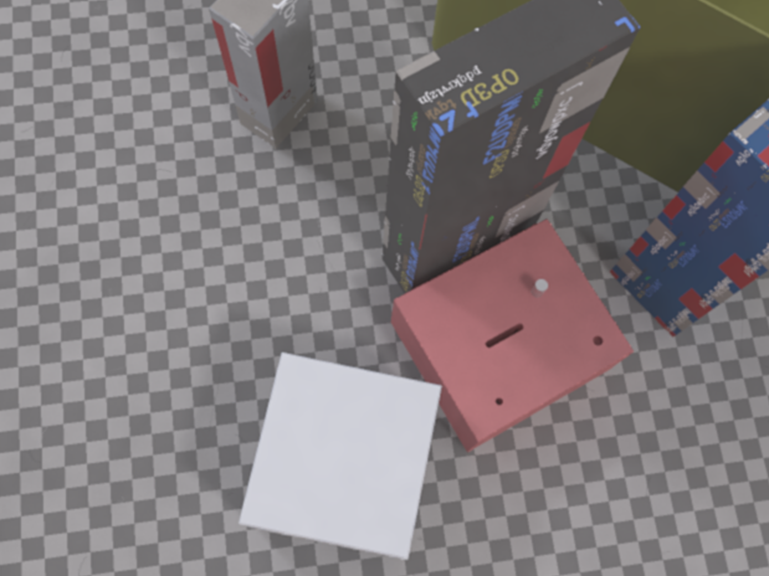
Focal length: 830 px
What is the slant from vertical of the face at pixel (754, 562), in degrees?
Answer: 90 degrees.
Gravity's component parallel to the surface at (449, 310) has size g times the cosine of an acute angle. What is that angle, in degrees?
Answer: 90 degrees.
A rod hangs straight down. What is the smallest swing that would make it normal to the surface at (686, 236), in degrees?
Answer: 90 degrees.
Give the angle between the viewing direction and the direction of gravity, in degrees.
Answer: 18 degrees.
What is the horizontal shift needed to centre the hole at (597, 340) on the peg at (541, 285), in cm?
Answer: 4.1 centimeters.
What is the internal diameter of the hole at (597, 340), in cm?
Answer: 0.5 centimeters.
